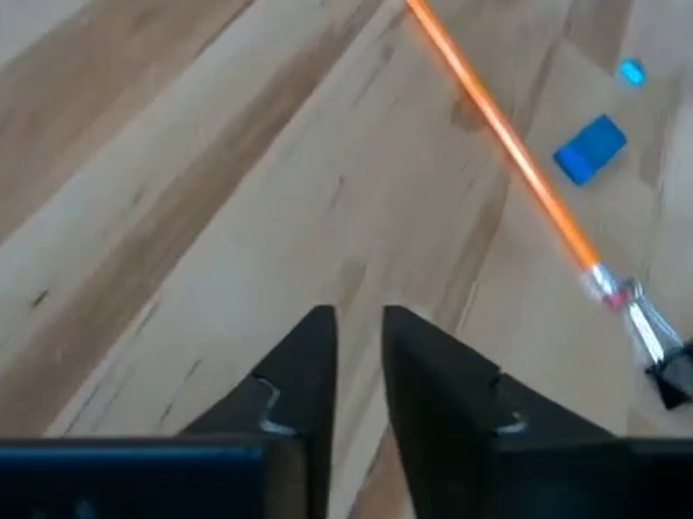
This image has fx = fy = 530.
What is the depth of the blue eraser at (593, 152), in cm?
26.5
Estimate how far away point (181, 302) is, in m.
0.17
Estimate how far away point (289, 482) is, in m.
0.04
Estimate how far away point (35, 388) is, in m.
0.15
